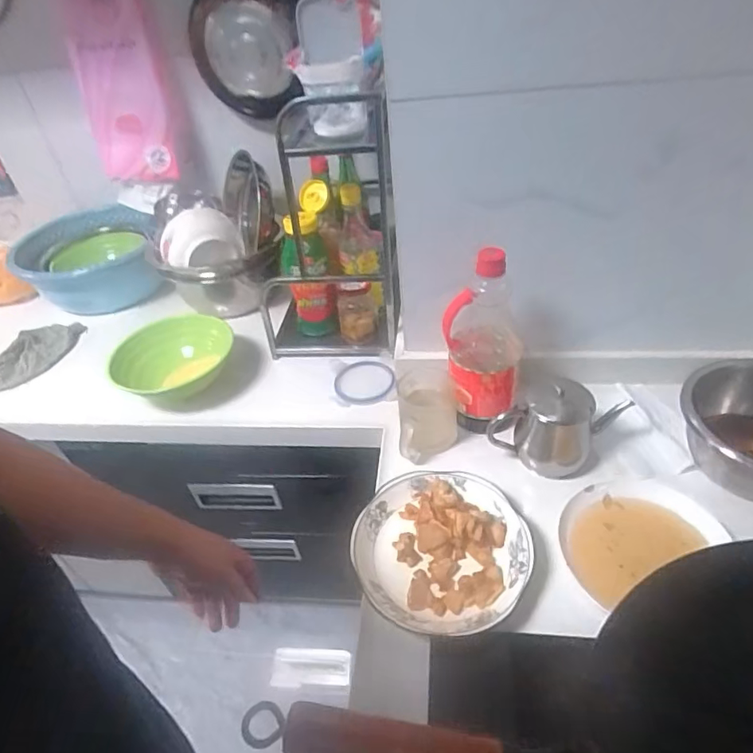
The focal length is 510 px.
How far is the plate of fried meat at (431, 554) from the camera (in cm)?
58.2
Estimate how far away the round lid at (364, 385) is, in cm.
82.9
